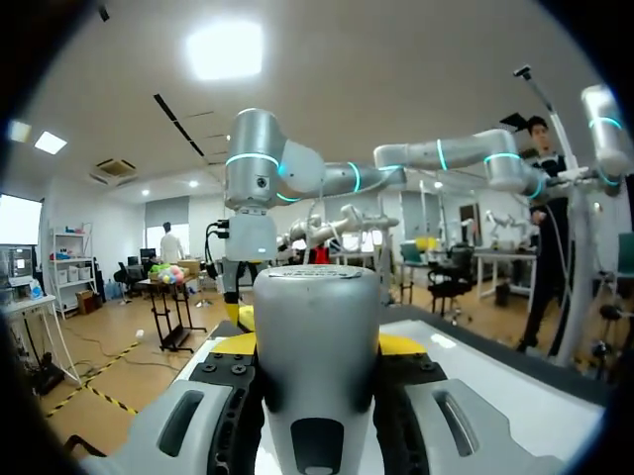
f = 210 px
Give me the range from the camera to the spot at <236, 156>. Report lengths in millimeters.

around 312 millimeters

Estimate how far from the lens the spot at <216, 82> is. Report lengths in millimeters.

around 1402 millimeters

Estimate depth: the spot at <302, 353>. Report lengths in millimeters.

around 65 millimeters

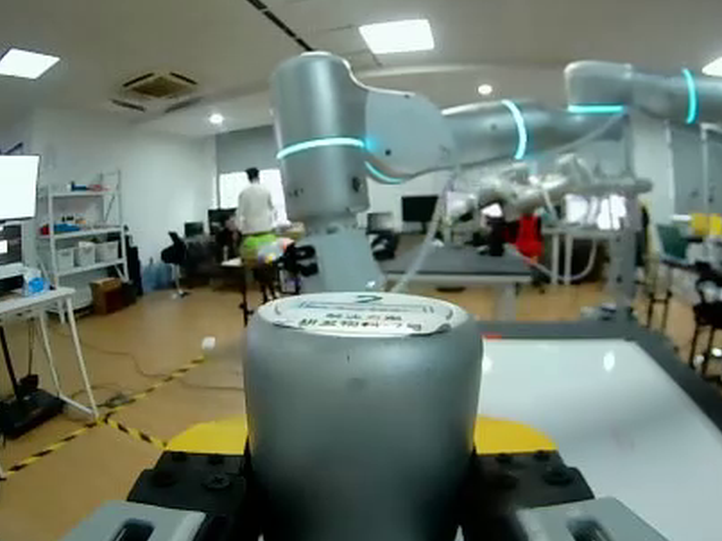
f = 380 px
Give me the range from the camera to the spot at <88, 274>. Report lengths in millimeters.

around 3848 millimeters

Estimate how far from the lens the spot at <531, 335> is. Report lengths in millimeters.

around 762 millimeters

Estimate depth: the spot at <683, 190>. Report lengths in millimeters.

around 3765 millimeters

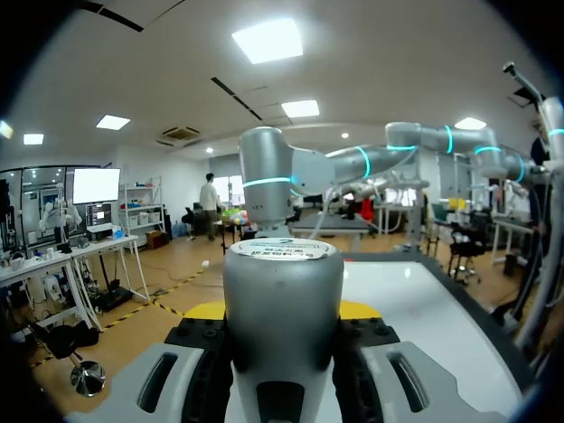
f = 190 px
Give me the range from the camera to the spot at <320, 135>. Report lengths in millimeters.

around 4301 millimeters

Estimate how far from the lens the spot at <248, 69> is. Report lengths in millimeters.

around 1832 millimeters

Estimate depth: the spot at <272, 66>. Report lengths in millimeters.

around 1823 millimeters

